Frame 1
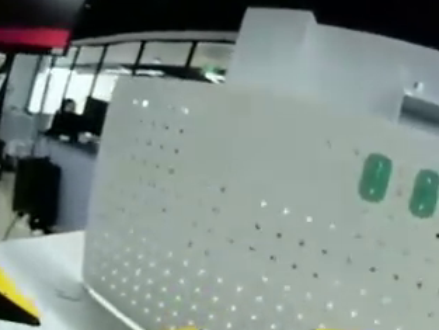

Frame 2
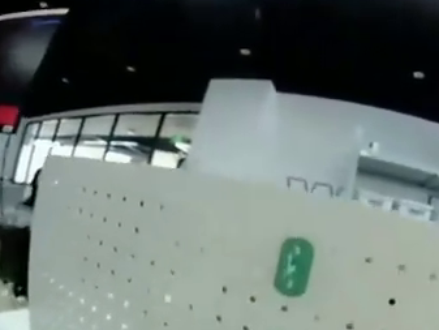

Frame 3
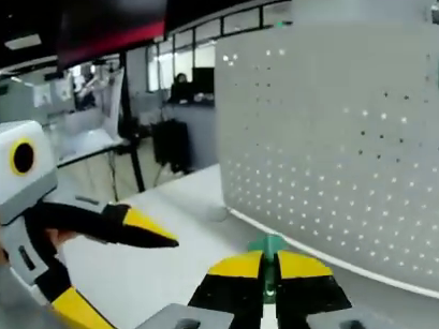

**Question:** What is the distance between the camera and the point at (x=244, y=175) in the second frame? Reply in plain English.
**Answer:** Estimated at 8.8 feet.

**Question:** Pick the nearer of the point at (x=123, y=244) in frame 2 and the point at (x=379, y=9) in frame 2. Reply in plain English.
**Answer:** The point at (x=123, y=244) in frame 2 is the nearer one.

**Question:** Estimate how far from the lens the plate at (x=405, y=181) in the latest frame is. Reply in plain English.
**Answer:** About 0.7 feet from the camera.

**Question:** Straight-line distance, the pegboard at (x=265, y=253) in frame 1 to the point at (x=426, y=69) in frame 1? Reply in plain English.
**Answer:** The distance is about 9.2 feet.

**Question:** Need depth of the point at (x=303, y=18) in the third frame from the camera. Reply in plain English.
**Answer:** 7.4 feet.

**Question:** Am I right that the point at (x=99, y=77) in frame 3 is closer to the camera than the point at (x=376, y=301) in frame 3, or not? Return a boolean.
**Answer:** false

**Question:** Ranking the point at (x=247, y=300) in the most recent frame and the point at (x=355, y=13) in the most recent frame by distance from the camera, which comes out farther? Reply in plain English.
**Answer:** The point at (x=355, y=13) in the most recent frame, I'd say.

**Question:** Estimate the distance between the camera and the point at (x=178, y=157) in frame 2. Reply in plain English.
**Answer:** Somewhere near 12.3 feet.

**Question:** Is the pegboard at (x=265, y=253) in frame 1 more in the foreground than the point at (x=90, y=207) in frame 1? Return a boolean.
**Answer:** true

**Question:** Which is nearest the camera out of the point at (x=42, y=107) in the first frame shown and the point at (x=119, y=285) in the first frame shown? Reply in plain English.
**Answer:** The point at (x=119, y=285) in the first frame shown is closer to the camera.

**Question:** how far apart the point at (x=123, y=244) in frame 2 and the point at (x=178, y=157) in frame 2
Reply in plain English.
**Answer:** Roughly 11.6 feet.

